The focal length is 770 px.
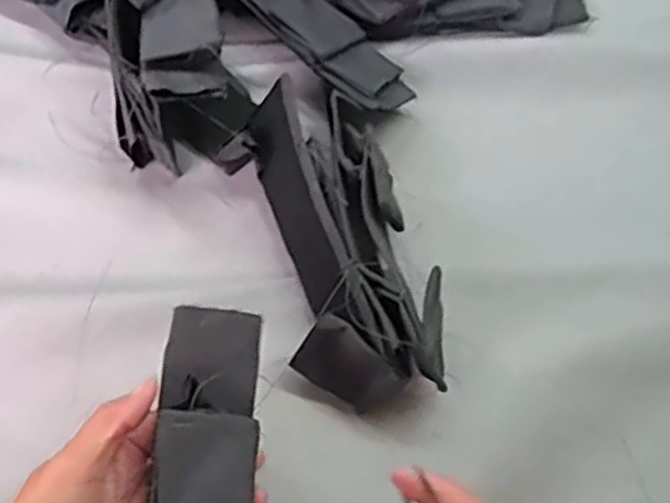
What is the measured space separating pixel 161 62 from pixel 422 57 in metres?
0.183

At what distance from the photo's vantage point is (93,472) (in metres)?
0.309

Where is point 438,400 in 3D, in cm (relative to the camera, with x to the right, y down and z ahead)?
(5.4, 8.1, 42.7)

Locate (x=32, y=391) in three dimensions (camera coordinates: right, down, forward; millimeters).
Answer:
(-170, 78, 409)

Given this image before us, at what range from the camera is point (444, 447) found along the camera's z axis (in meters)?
0.421

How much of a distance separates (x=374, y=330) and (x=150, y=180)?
0.177 meters

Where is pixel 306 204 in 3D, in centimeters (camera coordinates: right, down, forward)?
(-1.7, -2.5, 44.3)

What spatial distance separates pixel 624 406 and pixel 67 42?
40.7 centimetres

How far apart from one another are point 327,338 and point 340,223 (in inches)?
2.49

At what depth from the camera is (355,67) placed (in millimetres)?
495

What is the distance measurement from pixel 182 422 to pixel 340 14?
300 mm

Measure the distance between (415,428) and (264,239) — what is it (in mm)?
143

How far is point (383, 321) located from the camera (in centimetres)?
39.6

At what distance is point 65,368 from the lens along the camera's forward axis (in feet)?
1.361

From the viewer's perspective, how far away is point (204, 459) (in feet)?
1.086

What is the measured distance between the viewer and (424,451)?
1.358 ft

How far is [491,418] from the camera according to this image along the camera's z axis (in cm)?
43.6

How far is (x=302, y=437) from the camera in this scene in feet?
1.356
